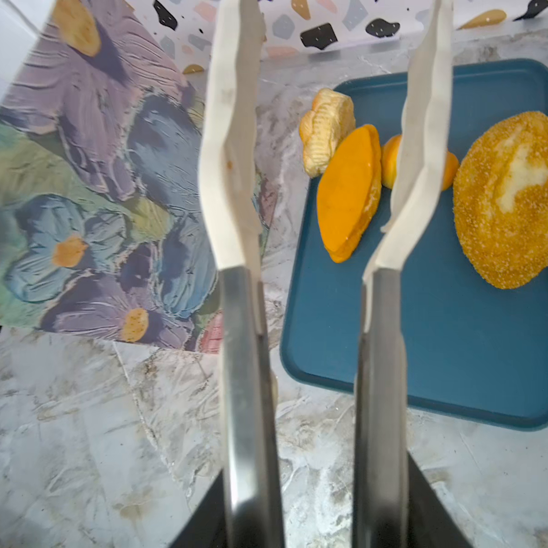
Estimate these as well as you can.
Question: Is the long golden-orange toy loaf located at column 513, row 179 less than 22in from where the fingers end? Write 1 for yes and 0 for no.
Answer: 1

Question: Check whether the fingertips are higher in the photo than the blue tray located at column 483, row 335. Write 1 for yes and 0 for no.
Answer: 0

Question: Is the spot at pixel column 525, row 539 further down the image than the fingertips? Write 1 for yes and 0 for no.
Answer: 1

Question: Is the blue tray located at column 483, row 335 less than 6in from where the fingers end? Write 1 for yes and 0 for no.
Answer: 0

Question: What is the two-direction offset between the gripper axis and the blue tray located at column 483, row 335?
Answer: right by 6.3in and down by 3.8in

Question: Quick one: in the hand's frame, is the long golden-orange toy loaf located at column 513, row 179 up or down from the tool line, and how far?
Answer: up by 1.3in

